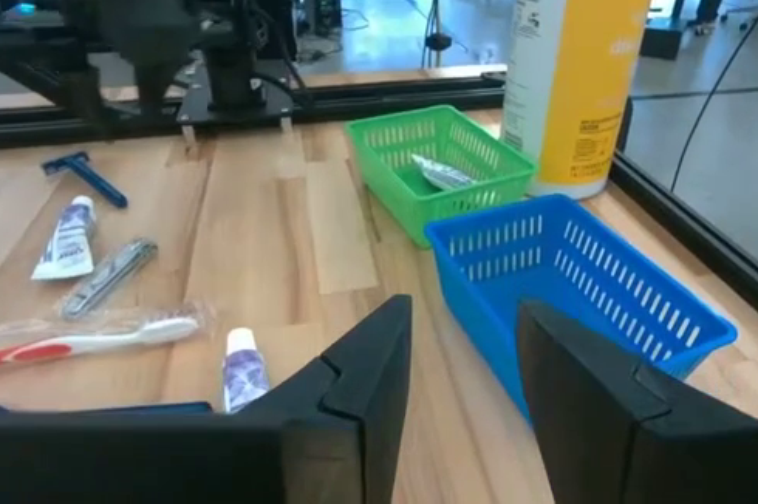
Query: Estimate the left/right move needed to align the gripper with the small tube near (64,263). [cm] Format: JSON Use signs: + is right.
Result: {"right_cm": -27.0}
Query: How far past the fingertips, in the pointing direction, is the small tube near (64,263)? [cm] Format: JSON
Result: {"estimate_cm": 22.8}
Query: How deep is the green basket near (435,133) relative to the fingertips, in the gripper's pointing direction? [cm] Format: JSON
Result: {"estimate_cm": 40.5}
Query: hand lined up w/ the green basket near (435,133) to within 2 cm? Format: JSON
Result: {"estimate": false}
